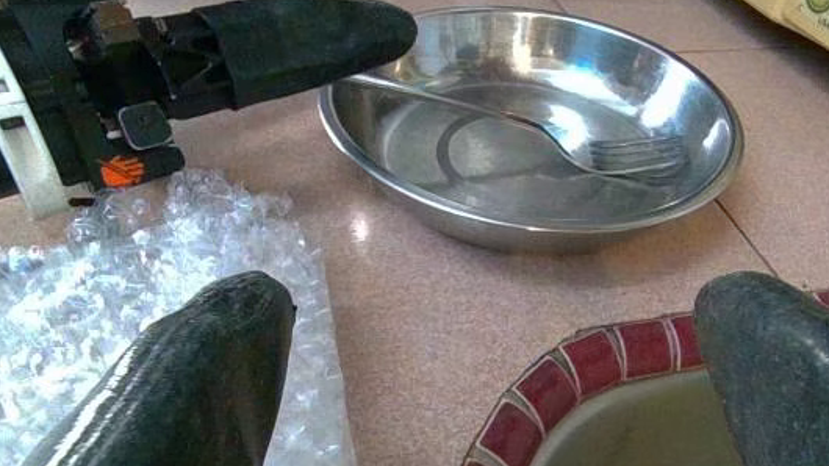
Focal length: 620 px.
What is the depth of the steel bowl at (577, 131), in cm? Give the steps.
Actual span ≈ 15.8 cm
Edges: (325, 121), (742, 139)
Span in the image = √((742 - 325)² + (139 - 121)²) = 417 px
Depth = focal length × actual span / span in the image = 620 × 15.8 / 417 = 23.5 cm
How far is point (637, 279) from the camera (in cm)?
22.1
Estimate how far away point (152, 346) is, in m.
0.07
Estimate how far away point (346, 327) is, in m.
0.20
